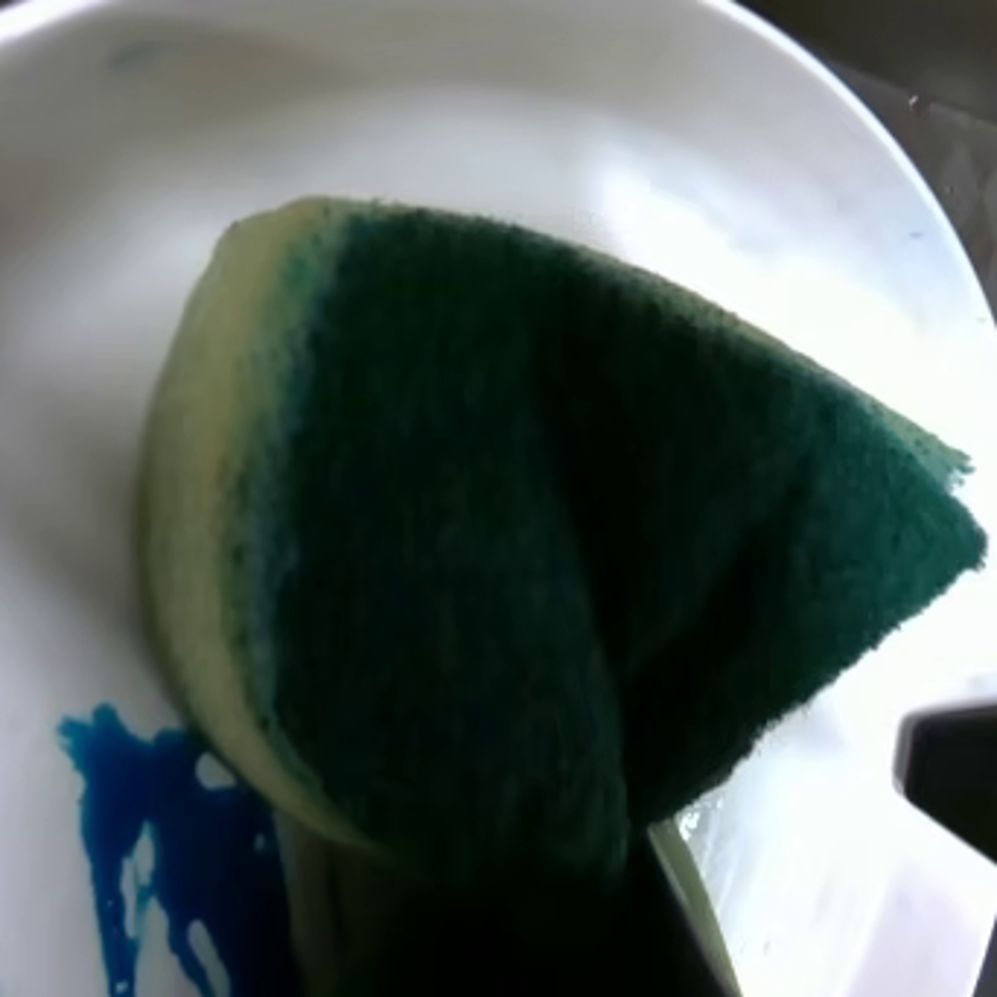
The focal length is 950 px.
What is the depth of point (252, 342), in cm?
8.0
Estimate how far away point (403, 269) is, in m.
0.078
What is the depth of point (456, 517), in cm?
7.7
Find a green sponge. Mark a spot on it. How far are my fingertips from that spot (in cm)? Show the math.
Where the fingertips would meet: at (547, 862), depth ≈ 9.5 cm
Green sponge: at (540, 526), depth ≈ 7.8 cm
Forward = object depth - fingertip depth = 7.8 - 9.5 = -1.7 cm
Right of the fingertips ≈ 0.0 cm
Down from the fingertips ≈ -3.4 cm
Straight-line distance = √(forward² + right² + down²) = √((-1.7)² + 0.0² + (-3.4)²) = 3.8 cm
